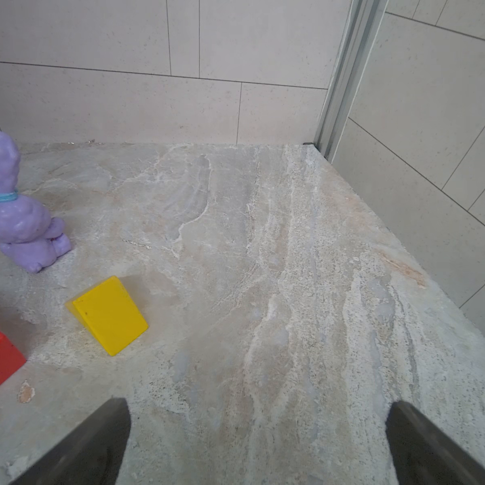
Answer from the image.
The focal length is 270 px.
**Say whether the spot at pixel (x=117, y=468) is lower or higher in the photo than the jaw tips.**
Lower.

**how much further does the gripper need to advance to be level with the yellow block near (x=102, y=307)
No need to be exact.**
8 cm.

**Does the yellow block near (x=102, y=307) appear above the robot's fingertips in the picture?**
Yes.

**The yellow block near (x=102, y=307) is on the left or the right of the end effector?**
Left.

